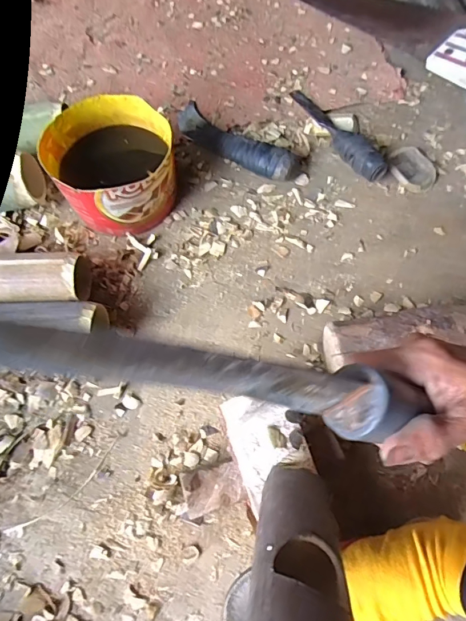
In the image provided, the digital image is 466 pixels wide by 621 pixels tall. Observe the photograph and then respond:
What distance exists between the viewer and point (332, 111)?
0.628 meters

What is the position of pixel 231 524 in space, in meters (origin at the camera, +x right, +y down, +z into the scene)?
(-0.002, 0.221, 0.439)

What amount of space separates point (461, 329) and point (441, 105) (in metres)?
0.374

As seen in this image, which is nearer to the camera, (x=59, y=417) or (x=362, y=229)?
(x=59, y=417)

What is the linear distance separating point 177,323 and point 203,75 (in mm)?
408

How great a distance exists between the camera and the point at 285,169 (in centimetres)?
56.0

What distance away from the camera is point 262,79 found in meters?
0.653

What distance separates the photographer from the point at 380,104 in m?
0.634

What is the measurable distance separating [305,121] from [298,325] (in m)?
0.312

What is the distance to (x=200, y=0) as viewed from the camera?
728 mm

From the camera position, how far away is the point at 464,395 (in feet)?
0.780

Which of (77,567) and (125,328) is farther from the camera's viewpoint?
(125,328)

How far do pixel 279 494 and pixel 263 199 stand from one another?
1.290 feet

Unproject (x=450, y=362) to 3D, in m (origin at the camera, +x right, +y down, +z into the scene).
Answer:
(0.123, 0.029, 0.241)

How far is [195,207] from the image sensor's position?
58.2 cm

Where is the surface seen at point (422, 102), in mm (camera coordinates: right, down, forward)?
(281, -309, 632)

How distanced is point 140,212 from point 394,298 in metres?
0.333

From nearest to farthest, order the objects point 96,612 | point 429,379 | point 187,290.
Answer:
point 429,379 → point 96,612 → point 187,290

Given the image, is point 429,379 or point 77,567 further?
point 77,567

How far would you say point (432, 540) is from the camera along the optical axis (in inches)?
13.11

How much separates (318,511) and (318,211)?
0.389m

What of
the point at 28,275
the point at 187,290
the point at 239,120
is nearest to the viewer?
the point at 28,275

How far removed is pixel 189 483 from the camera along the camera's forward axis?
0.413 m
